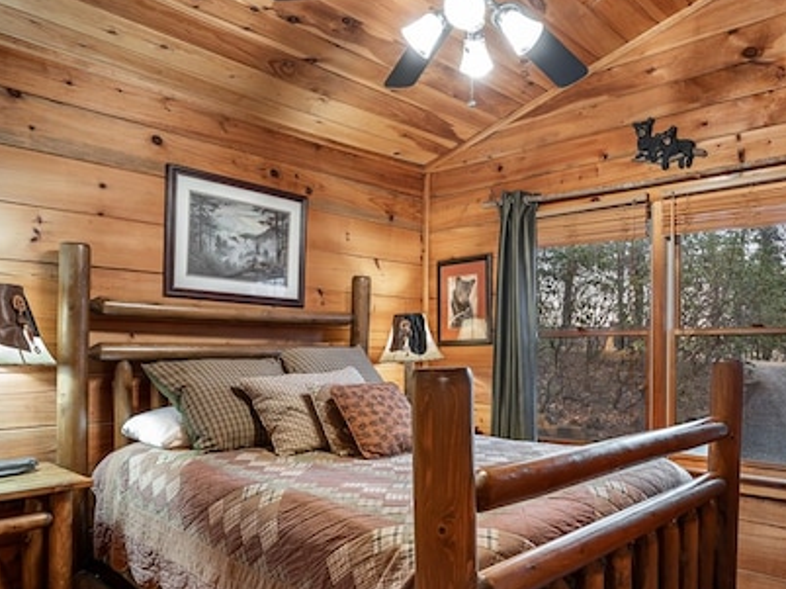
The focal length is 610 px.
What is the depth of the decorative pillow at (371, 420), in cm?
233.6
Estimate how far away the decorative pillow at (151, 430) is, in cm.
239.1
